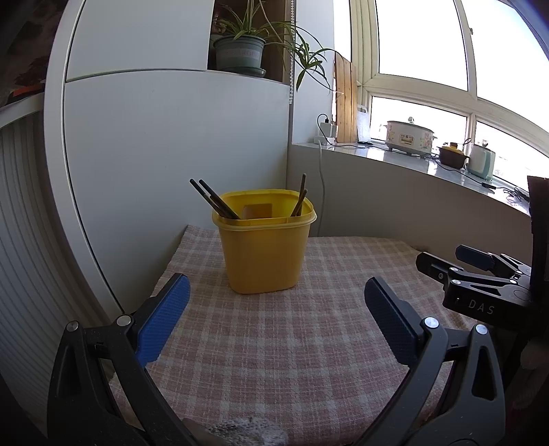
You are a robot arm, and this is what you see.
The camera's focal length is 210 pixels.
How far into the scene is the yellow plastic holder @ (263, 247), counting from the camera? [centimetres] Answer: about 28.0 centimetres
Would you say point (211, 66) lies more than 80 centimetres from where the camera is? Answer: no
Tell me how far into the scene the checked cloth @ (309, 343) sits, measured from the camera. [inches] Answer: about 9.6 inches
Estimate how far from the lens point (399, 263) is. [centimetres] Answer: about 40.1 centimetres
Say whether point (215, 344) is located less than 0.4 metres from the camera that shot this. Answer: yes
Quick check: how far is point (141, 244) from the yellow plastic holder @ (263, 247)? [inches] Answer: about 11.6 inches
